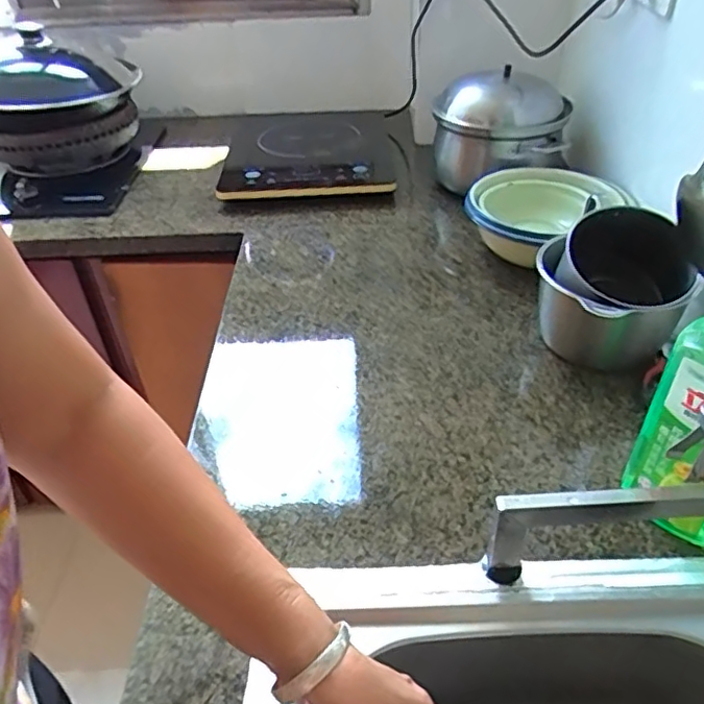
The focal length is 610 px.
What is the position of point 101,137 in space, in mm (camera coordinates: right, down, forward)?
(-492, -421, 1233)

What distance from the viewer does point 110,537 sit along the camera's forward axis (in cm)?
37.7

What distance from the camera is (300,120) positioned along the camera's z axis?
1.32 metres

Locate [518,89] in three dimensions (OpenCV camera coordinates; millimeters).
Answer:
(274, -429, 1019)

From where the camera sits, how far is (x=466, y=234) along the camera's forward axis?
38.81 inches

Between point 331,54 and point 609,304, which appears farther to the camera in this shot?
point 331,54

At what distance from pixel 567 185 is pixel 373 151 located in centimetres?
41.0

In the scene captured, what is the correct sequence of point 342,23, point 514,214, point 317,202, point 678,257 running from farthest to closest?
point 342,23 → point 317,202 → point 514,214 → point 678,257

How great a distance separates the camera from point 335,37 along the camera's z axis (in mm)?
1442

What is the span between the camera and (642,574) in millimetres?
504

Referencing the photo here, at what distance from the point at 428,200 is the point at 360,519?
0.72 metres

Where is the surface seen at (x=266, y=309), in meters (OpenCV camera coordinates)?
(-0.116, -0.057, 0.840)

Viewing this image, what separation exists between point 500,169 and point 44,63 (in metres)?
0.93

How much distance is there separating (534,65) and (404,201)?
1.163 ft

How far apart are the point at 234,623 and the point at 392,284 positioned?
58.6cm

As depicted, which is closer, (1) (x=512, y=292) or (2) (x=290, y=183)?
(1) (x=512, y=292)

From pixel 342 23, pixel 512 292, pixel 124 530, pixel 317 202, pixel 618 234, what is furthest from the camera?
pixel 342 23

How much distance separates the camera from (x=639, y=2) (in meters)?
0.87

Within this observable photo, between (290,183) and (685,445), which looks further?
(290,183)

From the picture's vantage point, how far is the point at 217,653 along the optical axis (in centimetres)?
46.7

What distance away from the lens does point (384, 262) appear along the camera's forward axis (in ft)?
3.03

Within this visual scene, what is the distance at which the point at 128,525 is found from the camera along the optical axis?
37.2 cm

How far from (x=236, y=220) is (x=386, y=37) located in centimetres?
62.7
